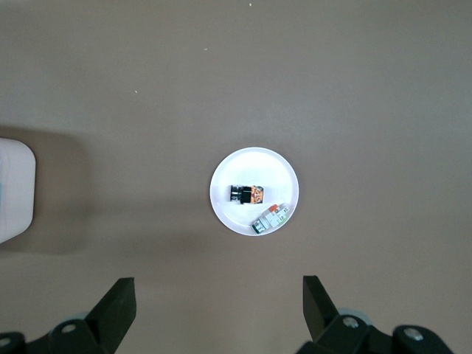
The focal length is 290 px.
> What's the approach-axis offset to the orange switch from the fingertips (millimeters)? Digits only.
412
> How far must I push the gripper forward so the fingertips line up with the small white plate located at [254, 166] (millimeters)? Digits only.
443
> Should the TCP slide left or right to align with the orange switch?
right
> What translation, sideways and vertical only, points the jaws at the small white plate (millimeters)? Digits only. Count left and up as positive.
(-51, 34)
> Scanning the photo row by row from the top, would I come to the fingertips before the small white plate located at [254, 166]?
no
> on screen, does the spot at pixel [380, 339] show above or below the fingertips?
below
